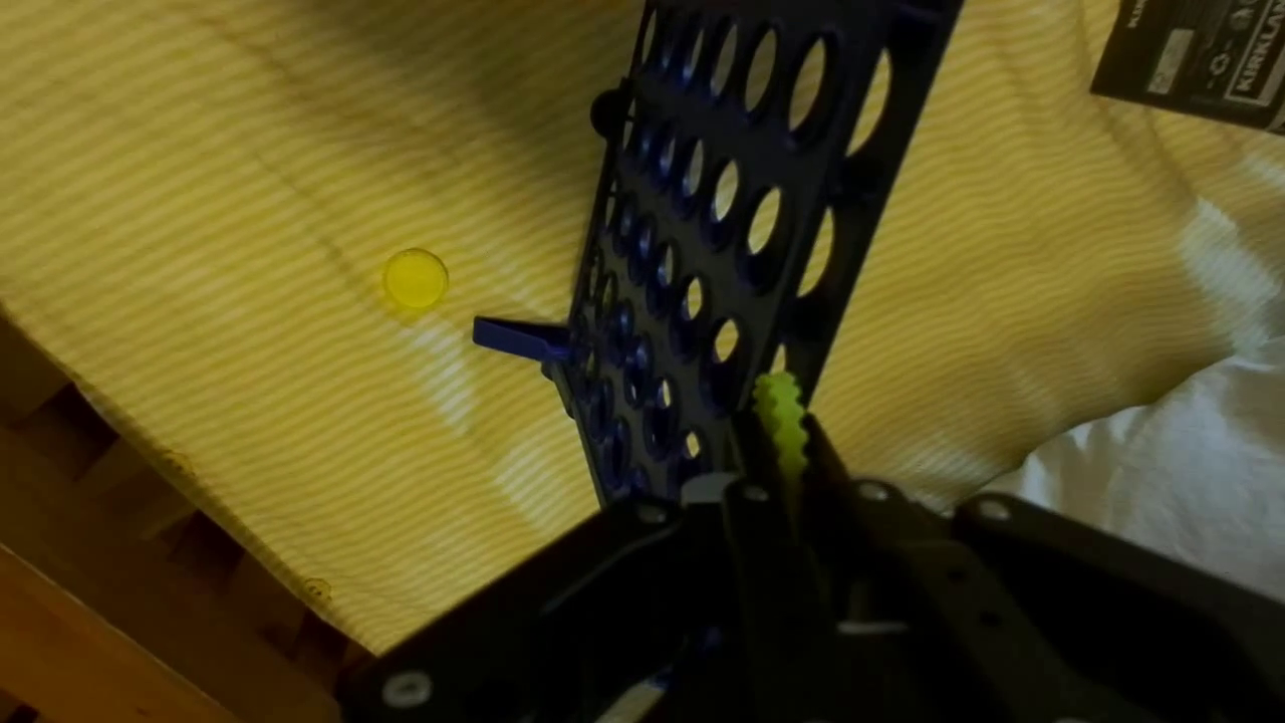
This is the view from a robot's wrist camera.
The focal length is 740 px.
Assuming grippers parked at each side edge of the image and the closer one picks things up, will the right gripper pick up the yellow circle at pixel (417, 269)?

no

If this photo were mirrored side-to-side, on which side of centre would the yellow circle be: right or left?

right

